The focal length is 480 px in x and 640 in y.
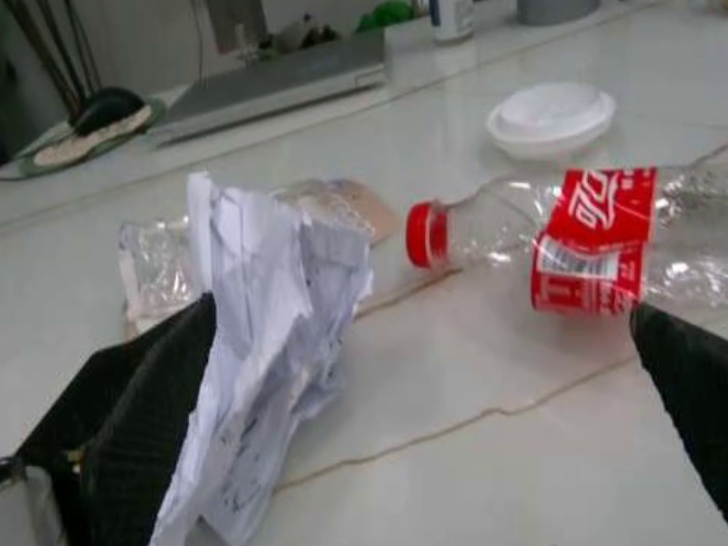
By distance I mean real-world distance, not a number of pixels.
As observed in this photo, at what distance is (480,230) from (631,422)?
109 millimetres

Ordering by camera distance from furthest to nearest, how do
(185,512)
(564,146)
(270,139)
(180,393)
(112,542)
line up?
(270,139) > (564,146) > (185,512) > (180,393) > (112,542)

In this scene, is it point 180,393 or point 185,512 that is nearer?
point 180,393

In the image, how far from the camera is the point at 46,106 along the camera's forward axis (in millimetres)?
2616

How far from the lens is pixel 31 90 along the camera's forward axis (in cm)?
258.4

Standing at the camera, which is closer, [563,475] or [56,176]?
[563,475]

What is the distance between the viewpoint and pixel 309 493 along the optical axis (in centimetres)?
21.5

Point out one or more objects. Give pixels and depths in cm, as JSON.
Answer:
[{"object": "bottle", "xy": [612, 236], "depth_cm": 23.6}]

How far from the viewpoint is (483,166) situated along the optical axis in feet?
1.260

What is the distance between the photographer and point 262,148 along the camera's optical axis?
0.531 metres

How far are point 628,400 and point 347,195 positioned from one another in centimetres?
24.8

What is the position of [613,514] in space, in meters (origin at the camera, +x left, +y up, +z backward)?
(-0.095, -0.069, -0.177)

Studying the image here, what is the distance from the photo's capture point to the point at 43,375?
1.076 ft

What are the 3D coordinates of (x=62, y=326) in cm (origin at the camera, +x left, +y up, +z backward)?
(23.1, -3.1, -36.8)

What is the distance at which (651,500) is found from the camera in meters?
0.177

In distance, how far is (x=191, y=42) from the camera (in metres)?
2.436

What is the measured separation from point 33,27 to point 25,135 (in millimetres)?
700

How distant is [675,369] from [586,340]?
14.3 cm
